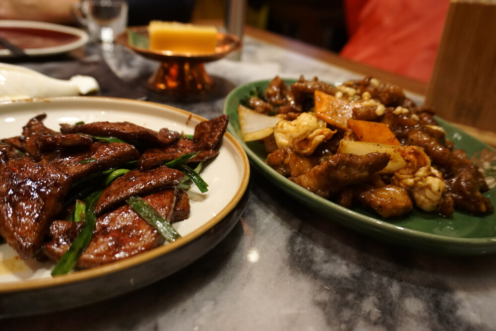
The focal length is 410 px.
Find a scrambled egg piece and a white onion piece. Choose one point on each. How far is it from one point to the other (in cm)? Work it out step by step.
Scrambled egg piece: pixel (420, 179), depth: about 28.9 cm
White onion piece: pixel (374, 148), depth: about 29.5 cm
Difference in the image plane: about 3.8 cm
Depth difference = 29.5 - 28.9 = 0.6 cm
Distance = sqrt(difference in the image plane^2 + depth difference^2) = sqrt(3.8^2 + 0.6^2) = 3.8 cm
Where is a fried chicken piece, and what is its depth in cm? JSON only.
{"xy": [341, 172], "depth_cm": 27.0}
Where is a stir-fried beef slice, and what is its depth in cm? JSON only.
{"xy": [113, 233], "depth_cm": 22.5}
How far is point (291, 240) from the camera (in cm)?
27.2
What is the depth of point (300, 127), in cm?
30.9
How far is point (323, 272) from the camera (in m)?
0.251
